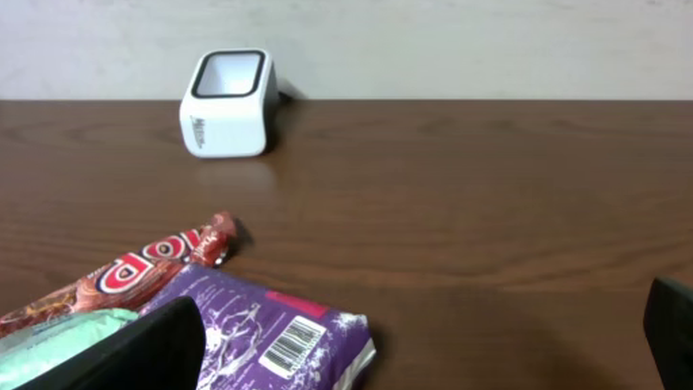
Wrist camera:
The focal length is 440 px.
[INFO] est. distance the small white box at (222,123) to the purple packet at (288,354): 31.4 centimeters
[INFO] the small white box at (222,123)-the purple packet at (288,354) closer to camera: the purple packet
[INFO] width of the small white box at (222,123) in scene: 8.7 centimeters
